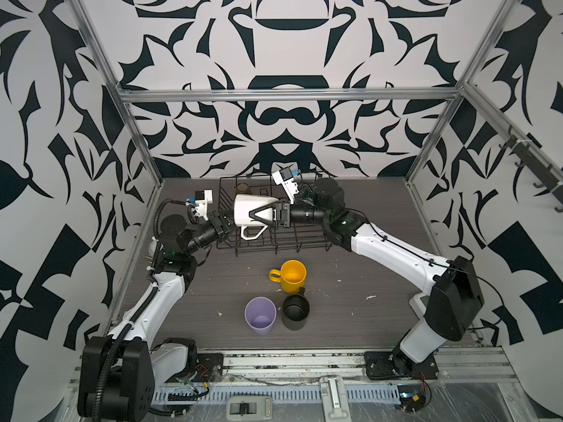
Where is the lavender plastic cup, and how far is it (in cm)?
(260, 312), 73.5 cm
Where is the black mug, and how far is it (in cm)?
(296, 308), 85.4 cm
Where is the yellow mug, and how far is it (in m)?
(291, 275), 0.918 m
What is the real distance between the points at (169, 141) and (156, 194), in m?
0.275
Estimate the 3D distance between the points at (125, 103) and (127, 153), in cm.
18.6
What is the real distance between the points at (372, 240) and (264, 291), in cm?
47.1
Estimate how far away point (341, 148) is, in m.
1.164
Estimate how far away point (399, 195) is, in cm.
124.7
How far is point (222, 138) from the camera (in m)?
1.119
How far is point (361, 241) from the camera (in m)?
0.563
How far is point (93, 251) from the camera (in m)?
0.847
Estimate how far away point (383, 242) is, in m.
0.542
